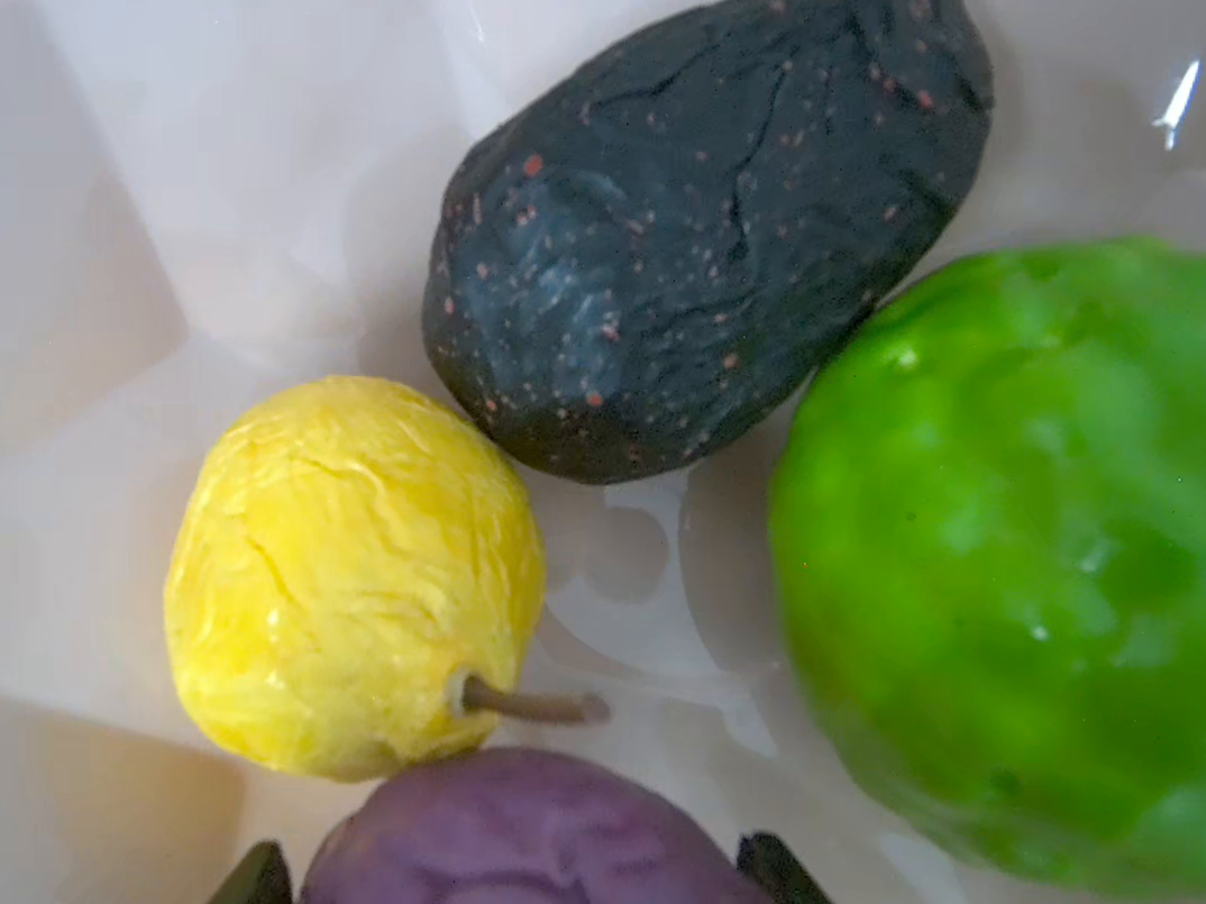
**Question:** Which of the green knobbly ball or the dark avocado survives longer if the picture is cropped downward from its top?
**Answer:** the green knobbly ball

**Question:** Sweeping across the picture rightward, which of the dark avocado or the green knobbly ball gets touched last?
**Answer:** the green knobbly ball

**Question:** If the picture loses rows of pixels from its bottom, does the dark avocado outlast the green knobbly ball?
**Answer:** yes

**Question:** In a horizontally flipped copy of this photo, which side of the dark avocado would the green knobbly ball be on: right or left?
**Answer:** left

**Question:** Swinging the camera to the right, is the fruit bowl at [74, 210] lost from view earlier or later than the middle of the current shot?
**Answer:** earlier

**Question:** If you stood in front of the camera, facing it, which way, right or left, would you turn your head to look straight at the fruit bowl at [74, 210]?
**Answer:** right

